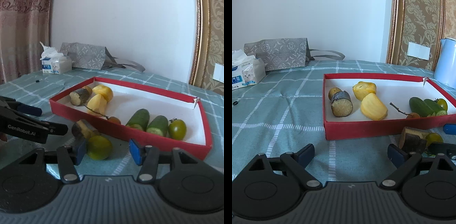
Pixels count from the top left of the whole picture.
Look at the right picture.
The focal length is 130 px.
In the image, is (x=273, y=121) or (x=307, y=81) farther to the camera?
(x=307, y=81)

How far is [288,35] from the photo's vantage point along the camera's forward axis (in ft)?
2.07

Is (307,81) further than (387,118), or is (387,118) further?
(307,81)

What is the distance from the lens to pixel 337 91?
240mm

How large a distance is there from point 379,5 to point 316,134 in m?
0.81

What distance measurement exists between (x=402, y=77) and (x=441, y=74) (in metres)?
0.32

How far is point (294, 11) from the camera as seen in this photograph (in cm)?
55.2

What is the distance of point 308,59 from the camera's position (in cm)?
52.6

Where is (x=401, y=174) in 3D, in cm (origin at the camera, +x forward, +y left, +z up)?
(6.5, -3.4, -3.7)

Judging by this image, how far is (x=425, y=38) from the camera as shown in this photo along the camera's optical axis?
59.3cm

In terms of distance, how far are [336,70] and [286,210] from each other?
1.478 feet

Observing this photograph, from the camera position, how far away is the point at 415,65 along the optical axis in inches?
27.46

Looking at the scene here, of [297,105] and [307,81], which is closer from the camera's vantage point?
[297,105]

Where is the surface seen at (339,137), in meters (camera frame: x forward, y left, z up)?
(0.178, 0.007, -0.036)

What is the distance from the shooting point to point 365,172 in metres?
0.14

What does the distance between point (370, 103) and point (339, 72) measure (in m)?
0.26

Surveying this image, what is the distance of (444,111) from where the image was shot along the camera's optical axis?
19.5cm
